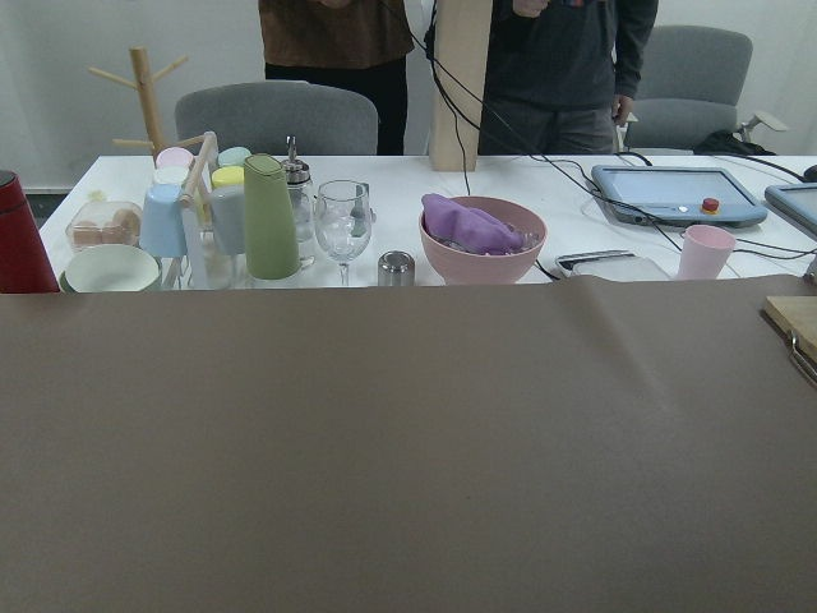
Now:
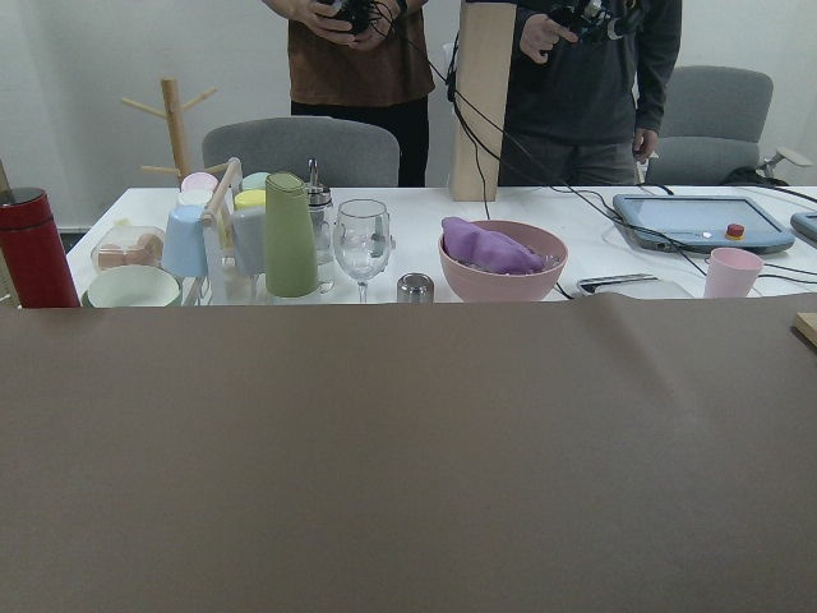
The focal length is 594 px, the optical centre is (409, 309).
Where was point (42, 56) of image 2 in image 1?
[0, 7]
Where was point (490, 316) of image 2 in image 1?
[471, 300]
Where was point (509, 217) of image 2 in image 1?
[489, 190]
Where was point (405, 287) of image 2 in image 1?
[386, 266]
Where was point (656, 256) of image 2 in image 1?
[633, 229]
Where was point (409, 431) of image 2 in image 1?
[392, 421]
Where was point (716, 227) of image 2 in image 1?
[692, 201]
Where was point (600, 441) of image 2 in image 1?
[575, 429]
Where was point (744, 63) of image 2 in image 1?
[726, 22]
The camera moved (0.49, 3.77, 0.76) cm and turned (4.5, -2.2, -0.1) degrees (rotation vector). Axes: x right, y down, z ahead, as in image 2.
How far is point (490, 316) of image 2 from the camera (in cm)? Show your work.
Same point in image 1: (471, 300)
Lens distortion: small
Without the rotation = (471, 300) rotated by (-4.5, 2.2, 0.1) degrees = (494, 347)
Shift in y = 347 − 316 = 31 px
Pixels from centre = 347 − 309 = 38 px
Depth = (focal length × move down − pixels from centre × move ahead) ÷ shift = (594 × 3.77 − 38 × 0.76) ÷ 31 = (2239.38 − 28.88) ÷ 31 = 2210.5 ÷ 31 = 71.3 cm
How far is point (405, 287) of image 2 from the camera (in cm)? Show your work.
Same point in image 1: (386, 266)
Lens distortion: small
Without the rotation = (386, 266) rotated by (-4.5, 2.2, 0.1) degrees = (409, 313)
Shift in y = 313 − 287 = 26 px
Pixels from centre = 313 − 309 = 4 px
Depth = (focal length × move down − pixels from centre × move ahead) ÷ shift = (594 × 3.77 − 4 × 0.76) ÷ 26 = (2239.38 − 3.04) ÷ 26 = 2236.34 ÷ 26 = 86.0 cm
